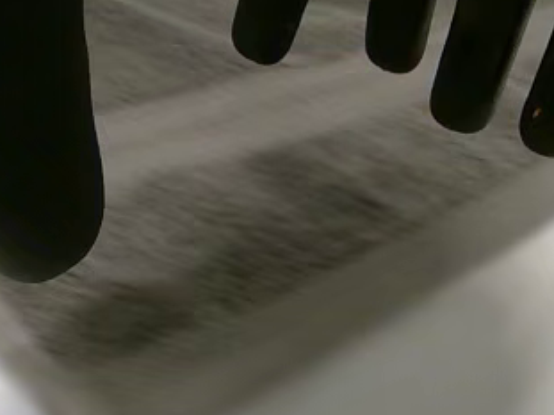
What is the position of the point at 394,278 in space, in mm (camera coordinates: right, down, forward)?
(31, 19, 185)

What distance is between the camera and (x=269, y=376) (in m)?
0.152

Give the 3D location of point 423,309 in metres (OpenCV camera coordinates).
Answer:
(0.037, 0.026, 0.179)

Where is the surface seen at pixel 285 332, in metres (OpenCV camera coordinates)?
(0.002, 0.029, 0.163)

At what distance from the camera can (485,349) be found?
17.2 cm

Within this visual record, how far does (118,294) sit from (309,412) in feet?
0.167

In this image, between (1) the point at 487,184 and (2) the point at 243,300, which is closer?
(2) the point at 243,300

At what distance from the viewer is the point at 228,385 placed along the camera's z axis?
5.83 inches

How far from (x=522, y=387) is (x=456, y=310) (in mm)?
25

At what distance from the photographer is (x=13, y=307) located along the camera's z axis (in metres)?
0.153

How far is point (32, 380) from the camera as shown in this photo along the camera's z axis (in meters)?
0.140

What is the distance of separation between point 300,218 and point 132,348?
2.57 inches

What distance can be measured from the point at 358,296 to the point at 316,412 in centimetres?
3.9

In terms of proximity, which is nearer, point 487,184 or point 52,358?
point 52,358

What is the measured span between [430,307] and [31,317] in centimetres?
9.6

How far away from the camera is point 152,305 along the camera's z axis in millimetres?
161

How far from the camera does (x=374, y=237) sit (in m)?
0.198

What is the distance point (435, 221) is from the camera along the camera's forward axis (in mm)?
210

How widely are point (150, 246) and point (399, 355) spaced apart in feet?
0.218

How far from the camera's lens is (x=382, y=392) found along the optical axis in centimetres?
15.4
